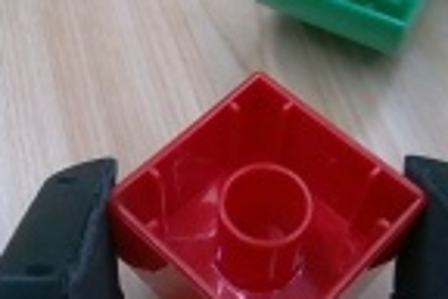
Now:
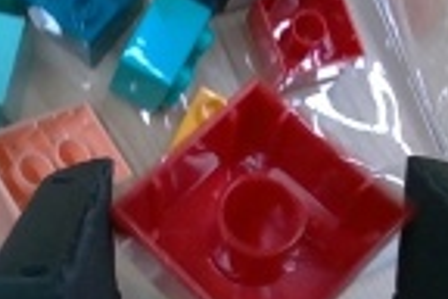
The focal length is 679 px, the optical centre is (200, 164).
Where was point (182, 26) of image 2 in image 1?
out of view
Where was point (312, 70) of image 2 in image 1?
out of view
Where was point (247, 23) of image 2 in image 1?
out of view
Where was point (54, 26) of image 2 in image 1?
out of view
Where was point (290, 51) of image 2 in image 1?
out of view
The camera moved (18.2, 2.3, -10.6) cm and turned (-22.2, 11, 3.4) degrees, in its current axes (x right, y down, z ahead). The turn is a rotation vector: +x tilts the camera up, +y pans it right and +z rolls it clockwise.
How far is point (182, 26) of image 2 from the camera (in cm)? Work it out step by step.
Same point in image 1: out of view, so can't triangulate
Depth ≈ 22.1 cm
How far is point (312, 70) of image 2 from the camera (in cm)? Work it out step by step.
Same point in image 1: out of view, so can't triangulate
Depth ≈ 24.2 cm
